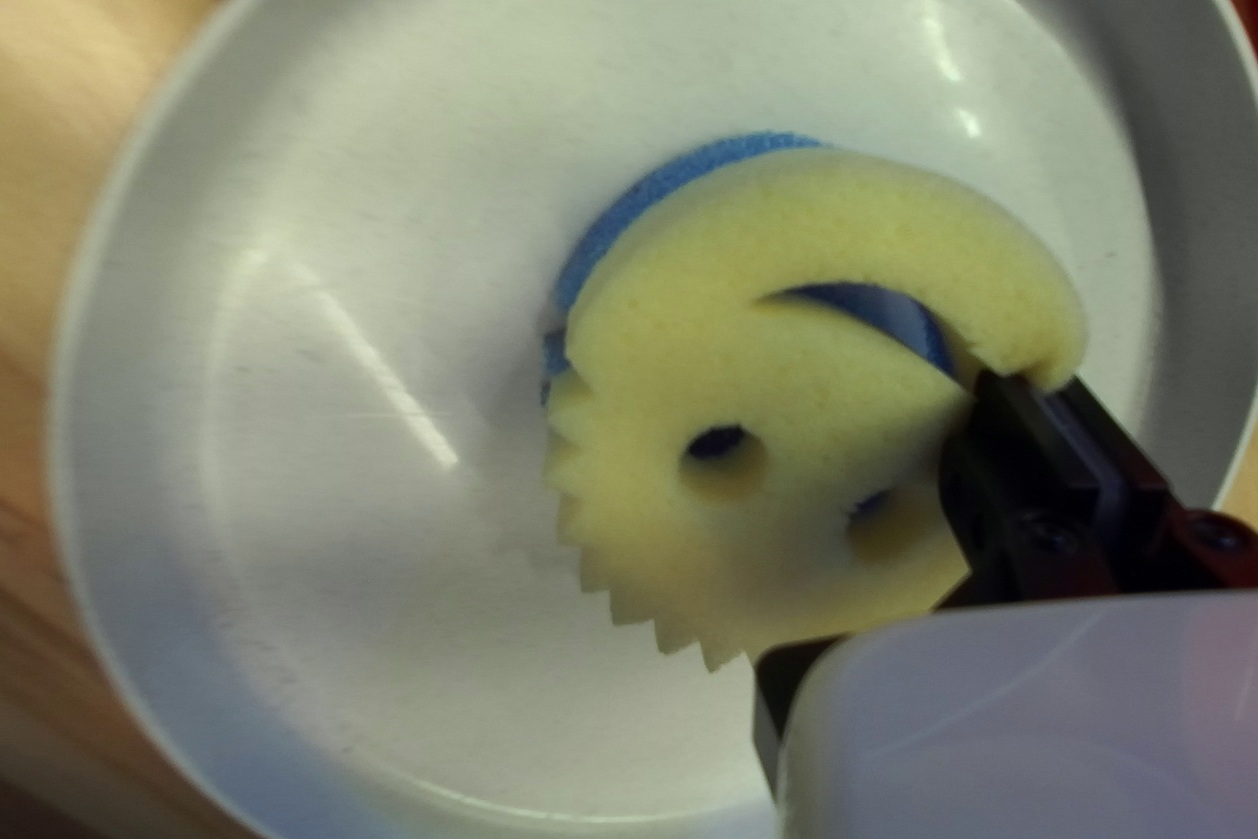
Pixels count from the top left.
Operator: For a two-finger grasp, how wide is the sponge near column 817, row 374?
A. 0.040 metres
B. 0.074 metres
Robot: B
